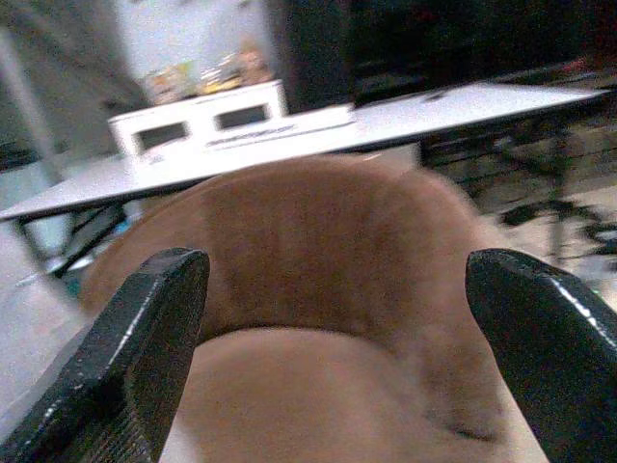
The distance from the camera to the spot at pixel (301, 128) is 132.6 cm.
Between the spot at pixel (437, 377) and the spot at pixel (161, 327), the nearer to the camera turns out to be the spot at pixel (161, 327).
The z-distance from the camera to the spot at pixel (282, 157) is 104.8 cm.
